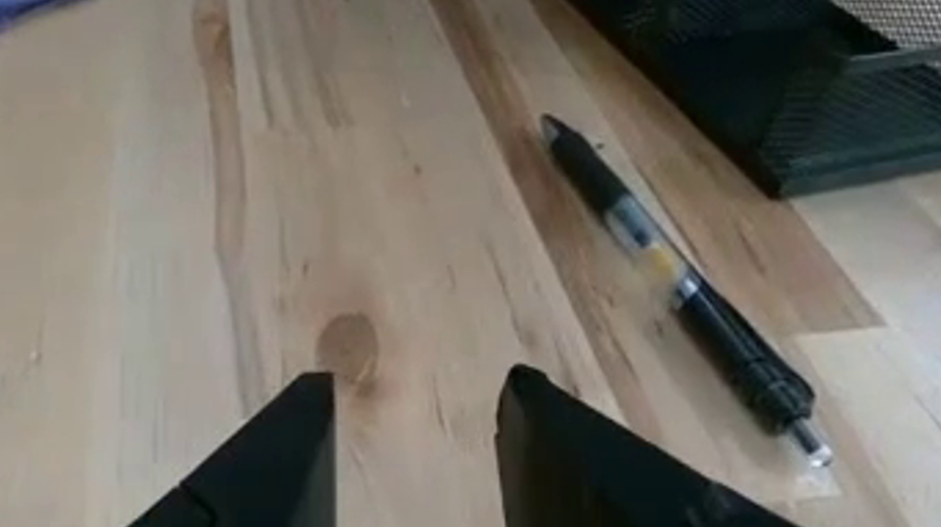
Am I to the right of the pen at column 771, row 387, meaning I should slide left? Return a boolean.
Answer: false
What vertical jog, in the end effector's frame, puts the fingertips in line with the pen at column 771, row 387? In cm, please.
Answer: down: 5.4 cm
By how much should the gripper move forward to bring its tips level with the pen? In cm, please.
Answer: ~10.1 cm
